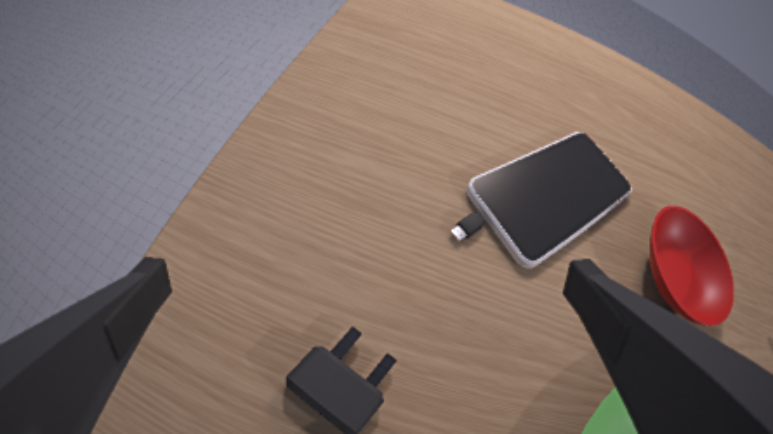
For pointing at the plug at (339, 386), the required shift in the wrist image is down.
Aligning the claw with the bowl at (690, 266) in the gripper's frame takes 270 millimeters right and 87 millimeters down.
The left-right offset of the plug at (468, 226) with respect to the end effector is 62 millimeters right.
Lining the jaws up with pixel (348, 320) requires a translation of 9 millimeters left and 75 millimeters down.
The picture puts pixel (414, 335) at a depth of 198 millimeters.
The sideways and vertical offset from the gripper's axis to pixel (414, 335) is 26 millimeters right and 83 millimeters down.
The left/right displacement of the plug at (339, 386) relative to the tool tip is 12 millimeters left.
